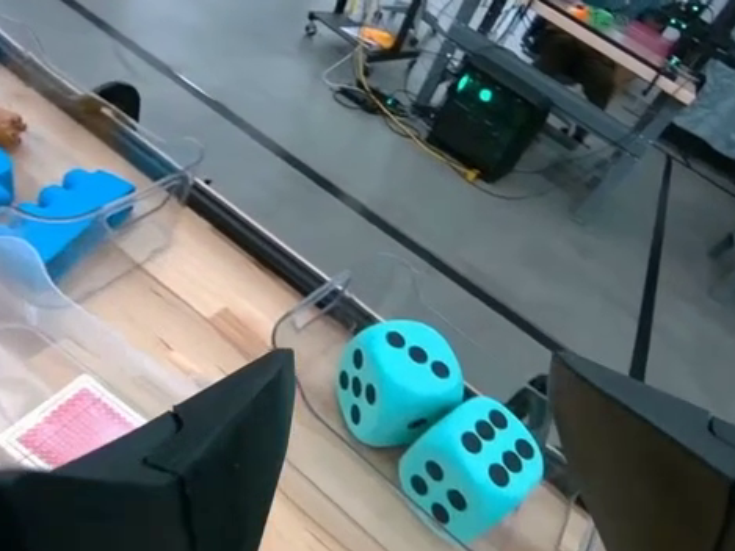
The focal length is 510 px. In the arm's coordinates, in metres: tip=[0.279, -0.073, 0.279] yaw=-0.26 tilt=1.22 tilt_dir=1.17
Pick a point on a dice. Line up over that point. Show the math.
Dice: at (398, 388)
Going straight down, the gripper lands: below the image
Gap right in the image ≈ 0.088 m
Gap up in the image ≈ 0.164 m
Image right, in the arm's axes = (cos(yaw), sin(yaw)) = (cos(-0.26), sin(-0.26)) = (0.966, -0.257)
Image up, in the arm's axes = (-sin(yaw), cos(yaw)) = (0.257, 0.966)
Move = gap right × image right + gap up × image up = 0.088 × (0.966, -0.257) + 0.164 × (0.257, 0.966) = (0.127, 0.136) m
New position = tip + move = (0.279, -0.073) + (0.127, 0.136) = (0.406, 0.063) m
Distance to move = √(0.127² + 0.136²) = 0.186 m
Already lined up (within 0.02 m)? 0.186 ≥ 0.02, so no
